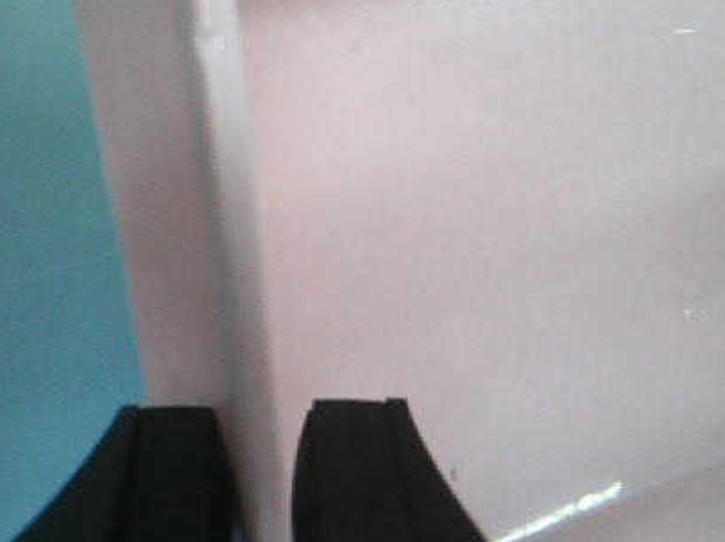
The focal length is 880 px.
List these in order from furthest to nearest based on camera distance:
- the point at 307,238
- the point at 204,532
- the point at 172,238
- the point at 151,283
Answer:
1. the point at 307,238
2. the point at 151,283
3. the point at 172,238
4. the point at 204,532

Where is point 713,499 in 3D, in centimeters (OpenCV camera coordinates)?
(9.8, 6.4, 26.5)

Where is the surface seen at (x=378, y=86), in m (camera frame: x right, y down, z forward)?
(0.004, -0.043, 0.208)

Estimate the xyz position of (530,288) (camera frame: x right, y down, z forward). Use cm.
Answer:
(4.3, 0.5, 23.7)

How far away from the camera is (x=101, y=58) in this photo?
137 millimetres

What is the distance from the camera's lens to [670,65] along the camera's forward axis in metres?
0.249

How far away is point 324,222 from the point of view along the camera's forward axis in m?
0.206

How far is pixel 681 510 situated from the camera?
26.1cm

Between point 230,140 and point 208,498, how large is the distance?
0.036m

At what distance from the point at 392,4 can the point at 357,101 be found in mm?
24

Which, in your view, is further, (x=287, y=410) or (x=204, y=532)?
(x=287, y=410)

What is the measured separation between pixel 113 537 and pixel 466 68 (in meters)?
0.165

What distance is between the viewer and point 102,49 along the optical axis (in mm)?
134

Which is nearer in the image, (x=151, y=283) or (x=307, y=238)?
(x=151, y=283)

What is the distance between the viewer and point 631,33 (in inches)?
9.52

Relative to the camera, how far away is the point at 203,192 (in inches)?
3.70

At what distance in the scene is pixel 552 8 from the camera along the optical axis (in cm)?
22.9

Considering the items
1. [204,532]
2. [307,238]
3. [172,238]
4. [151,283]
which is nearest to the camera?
[204,532]

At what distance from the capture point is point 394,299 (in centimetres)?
22.0

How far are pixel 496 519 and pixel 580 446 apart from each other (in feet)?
0.108

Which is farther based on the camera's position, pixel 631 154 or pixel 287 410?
pixel 631 154

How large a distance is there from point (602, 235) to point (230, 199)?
17.1 centimetres

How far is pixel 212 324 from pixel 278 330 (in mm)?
98
